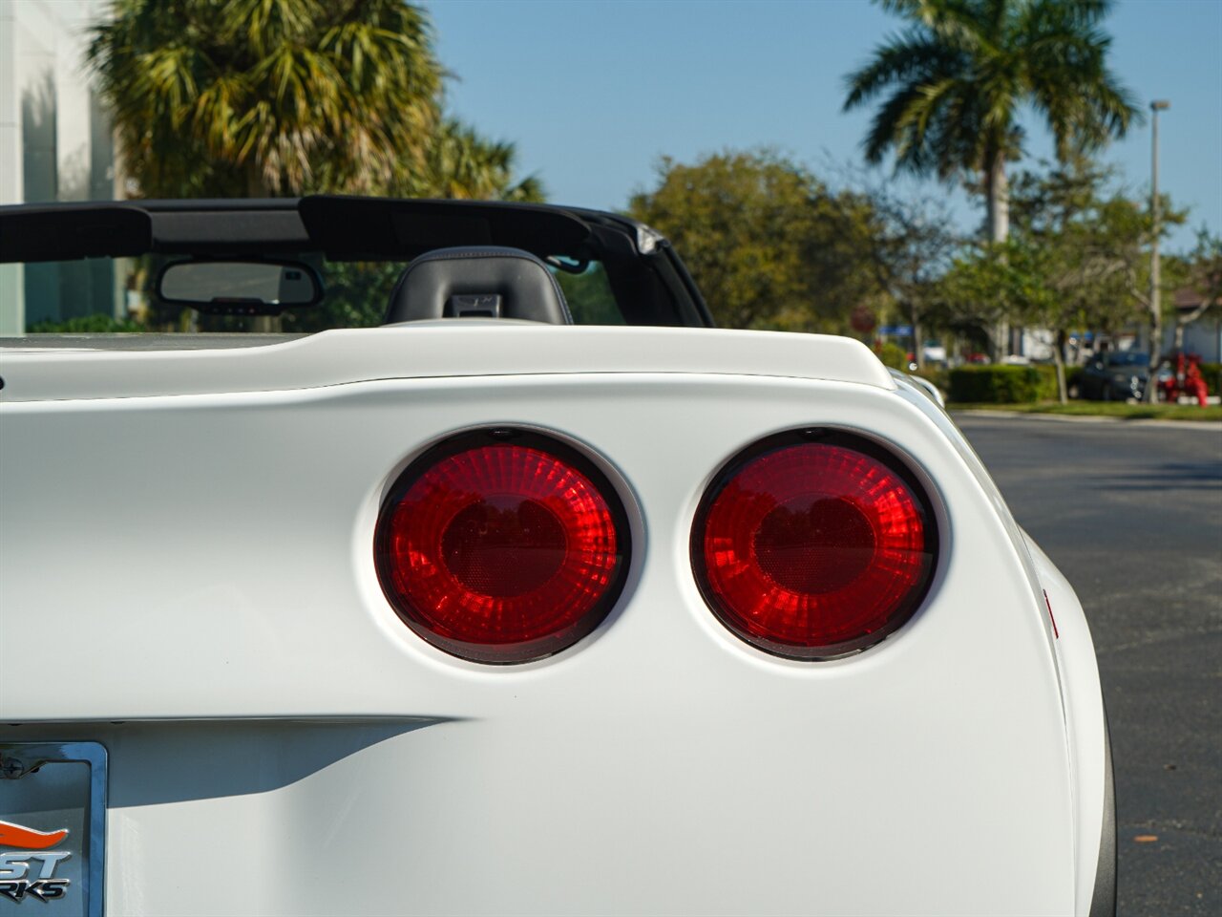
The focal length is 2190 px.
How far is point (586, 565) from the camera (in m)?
2.816
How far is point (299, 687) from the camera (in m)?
2.801
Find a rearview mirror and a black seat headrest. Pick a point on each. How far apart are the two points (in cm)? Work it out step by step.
Rearview mirror: at (240, 287), depth ≈ 337.4 cm
Black seat headrest: at (478, 287), depth ≈ 310.3 cm
Gap in the image plane ≈ 38.3 cm
Depth gap = 337.4 − 310.3 = 27.1 cm
Distance = √(gap in the image plane² + depth gap²) = √(38.3² + 27.1²) = 46.9 cm
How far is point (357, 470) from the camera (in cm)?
280.7
